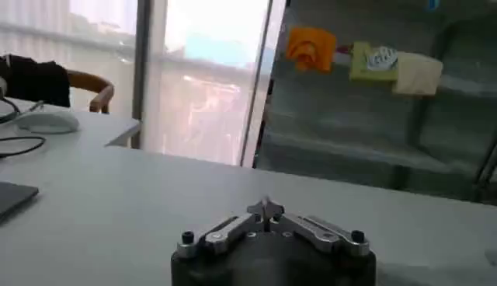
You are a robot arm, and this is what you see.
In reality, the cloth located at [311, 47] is 17.6 centimetres wide.
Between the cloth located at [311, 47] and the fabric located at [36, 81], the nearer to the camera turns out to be the cloth.
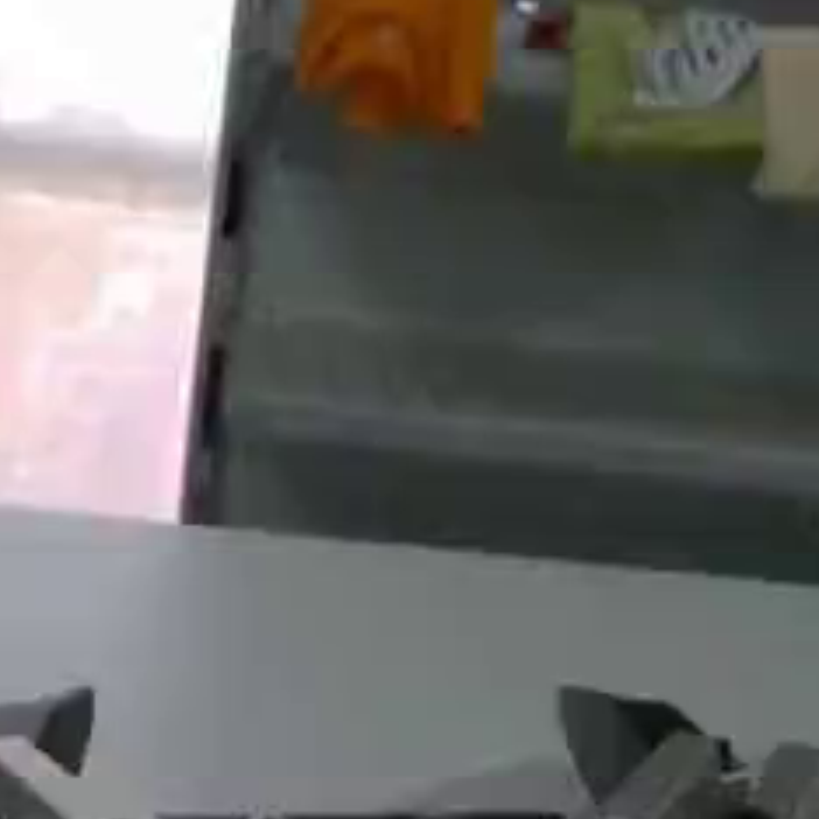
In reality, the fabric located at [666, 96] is 18.1 centimetres wide.
